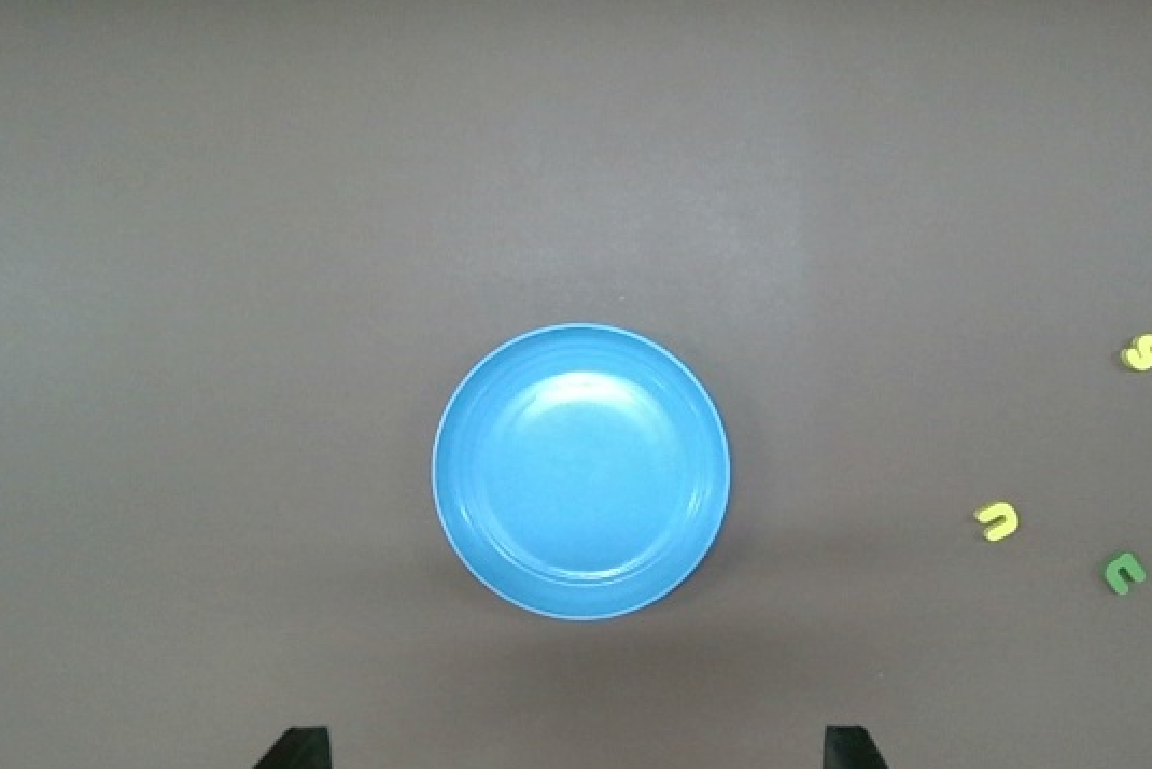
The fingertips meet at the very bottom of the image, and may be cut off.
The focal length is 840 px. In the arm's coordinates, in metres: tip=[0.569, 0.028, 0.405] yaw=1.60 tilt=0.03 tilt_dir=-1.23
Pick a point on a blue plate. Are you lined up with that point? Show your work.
Blue plate: at (580, 468)
Spot straight below the gripper: (637, 462)
Offset right in the picture: about -0.039 m
Offset up in the picture: about -0.004 m
Picture right, in the arm's axes = (cos(yaw), sin(yaw)) = (cos(1.60), sin(1.60)) = (-0.029, 1.000)
Picture up, in the arm's axes = (-sin(yaw), cos(yaw)) = (-1.000, -0.029)
Move = offset right * picture right + offset up * picture up = -0.039 * (-0.029, 1.000) + (-0.004) * (-1.000, -0.029) = (0.005, -0.039) m
Target = tip + move = (0.569, 0.028) + (0.005, -0.039) = (0.574, -0.011) m
Length of the move = sqrt(0.005^2 + (-0.039)^2) = 0.039 m
Lined up (within 0.02 m)? 0.039 >= 0.02, so no
